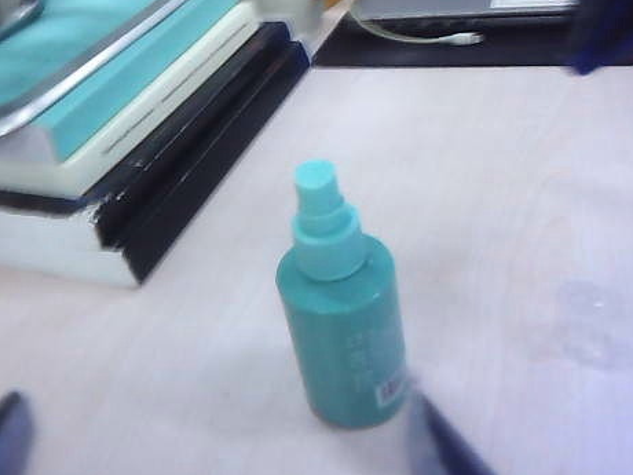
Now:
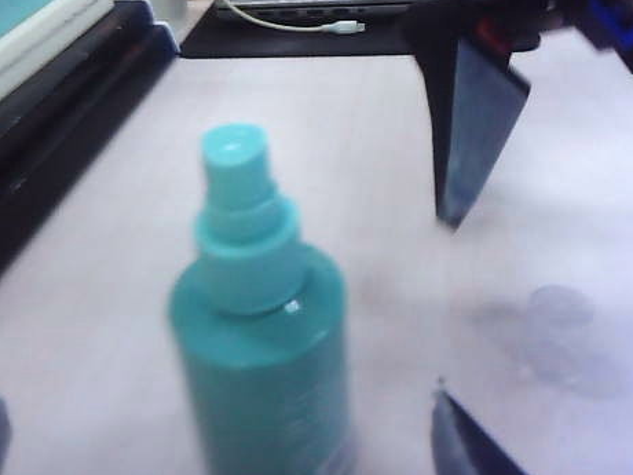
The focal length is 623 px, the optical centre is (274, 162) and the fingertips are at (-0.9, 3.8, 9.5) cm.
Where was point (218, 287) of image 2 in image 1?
[307, 263]
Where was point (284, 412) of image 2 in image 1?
[348, 346]
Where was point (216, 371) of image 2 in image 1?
[305, 316]
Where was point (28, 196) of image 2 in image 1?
[193, 184]
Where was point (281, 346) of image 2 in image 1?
[346, 302]
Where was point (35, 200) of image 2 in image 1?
[198, 187]
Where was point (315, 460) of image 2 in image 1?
[375, 382]
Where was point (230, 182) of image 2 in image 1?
[312, 197]
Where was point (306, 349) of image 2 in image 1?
[364, 305]
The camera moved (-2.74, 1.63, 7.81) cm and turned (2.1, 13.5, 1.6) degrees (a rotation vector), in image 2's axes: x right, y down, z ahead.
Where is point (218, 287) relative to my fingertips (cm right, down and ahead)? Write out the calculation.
Match in image 1: (307, 263)
Lens distortion: small
Corrected for the turn = (307, 263) rotated by (-2.1, -13.5, -1.6) degrees = (162, 289)
Disparity in x = 162 - 218 = -56 px
Pixels from centre = 162 - 274 = -112 px
Depth = (focal length * move right - pixels from centre * move ahead) / disparity = (623 * (-2.74) - (-112) * 7.81) / (-56) = (-1707.02 - (-874.72)) / (-56) = -832.3 / (-56) = 14.9 cm
Right of the camera = (x - centre x) * depth / focal length = (218 - 274) * 14.9 / 623 = -1.3 cm
Down from the camera = (y - centre y) * depth / focal length = (287 - 162) * 14.9 / 623 = 3.0 cm
From the fingertips = (right, down, depth) - fingertips = (-1.3, 3.0, 14.9) - (-0.9, 3.8, 9.5) = (-0.4, -0.8, 5.4) cm
Between the fingers? no
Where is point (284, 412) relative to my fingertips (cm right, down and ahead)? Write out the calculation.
Match in image 1: (348, 346)
Lens distortion: small
Corrected for the turn = (348, 346) rotated by (-2.1, -13.5, -1.6) degrees = (206, 371)
Disparity in x = 206 - 284 = -78 px
Pixels from centre = 206 - 274 = -68 px
Depth = (focal length * move right - pixels from centre * move ahead) / disparity = (623 * (-2.74) - (-68) * 7.81) / (-78) = (-1707.02 - (-531.08)) / (-78) = -1175.94 / (-78) = 15.1 cm
Right of the camera = (x - centre x) * depth / focal length = (284 - 274) * 15.1 / 623 = 0.2 cm
Down from the camera = (y - centre y) * depth / focal length = (412 - 162) * 15.1 / 623 = 6.1 cm
From the fingertips = (right, down, depth) - fingertips = (0.2, 6.1, 15.1) - (-0.9, 3.8, 9.5) = (1.1, 2.3, 5.6) cm
Between the fingers? no
